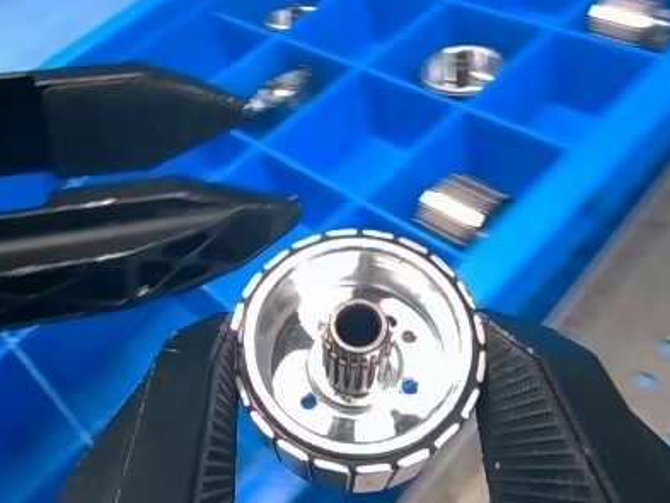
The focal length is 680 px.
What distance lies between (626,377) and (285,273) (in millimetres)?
147

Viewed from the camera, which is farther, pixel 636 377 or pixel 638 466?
pixel 636 377

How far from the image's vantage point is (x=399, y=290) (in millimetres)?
109

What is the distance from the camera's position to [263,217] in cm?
13.3

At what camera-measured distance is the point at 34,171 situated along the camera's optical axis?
0.518 ft

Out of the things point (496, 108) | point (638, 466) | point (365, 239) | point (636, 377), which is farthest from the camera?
point (496, 108)

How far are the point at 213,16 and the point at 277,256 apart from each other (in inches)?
10.31

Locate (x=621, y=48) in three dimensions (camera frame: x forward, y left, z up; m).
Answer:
(0.265, -0.108, 0.077)

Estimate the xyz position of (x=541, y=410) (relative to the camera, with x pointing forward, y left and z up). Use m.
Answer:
(0.078, -0.023, -0.018)

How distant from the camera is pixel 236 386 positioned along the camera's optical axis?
94 mm

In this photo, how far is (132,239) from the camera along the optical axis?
0.388 ft

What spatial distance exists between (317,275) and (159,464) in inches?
1.89

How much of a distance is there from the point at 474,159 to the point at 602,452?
0.20 metres

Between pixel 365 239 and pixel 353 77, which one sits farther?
pixel 353 77

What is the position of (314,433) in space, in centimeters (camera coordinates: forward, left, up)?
(9.3, 0.3, -2.5)

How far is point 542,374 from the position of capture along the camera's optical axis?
8.1 cm

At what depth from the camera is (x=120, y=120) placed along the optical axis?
158mm

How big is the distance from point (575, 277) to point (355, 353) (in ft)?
0.50

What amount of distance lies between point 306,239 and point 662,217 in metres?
0.18

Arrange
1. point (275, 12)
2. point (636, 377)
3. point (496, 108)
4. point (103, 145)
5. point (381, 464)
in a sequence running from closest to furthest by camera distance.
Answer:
1. point (381, 464)
2. point (103, 145)
3. point (636, 377)
4. point (496, 108)
5. point (275, 12)

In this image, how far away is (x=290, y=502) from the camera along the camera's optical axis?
0.15 metres

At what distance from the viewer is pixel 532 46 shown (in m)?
0.28

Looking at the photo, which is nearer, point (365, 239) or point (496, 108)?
point (365, 239)
